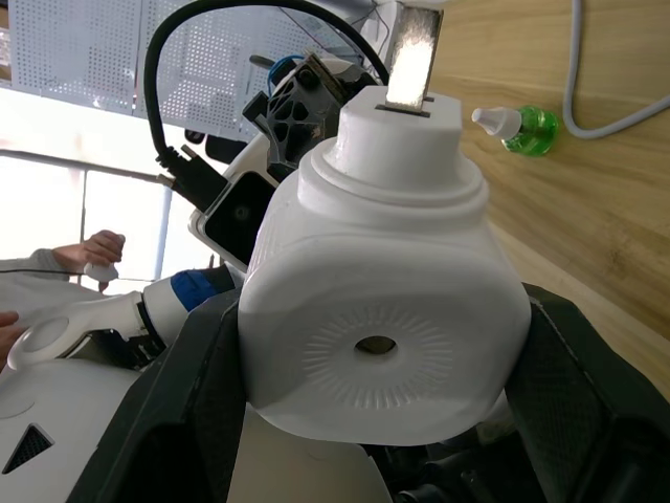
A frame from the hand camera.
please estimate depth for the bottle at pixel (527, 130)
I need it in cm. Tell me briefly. The bottle at pixel (527, 130) has a depth from the camera of 37.2 cm.
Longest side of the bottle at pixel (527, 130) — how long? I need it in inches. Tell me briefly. The actual length of the bottle at pixel (527, 130) is close to 2.6 in.
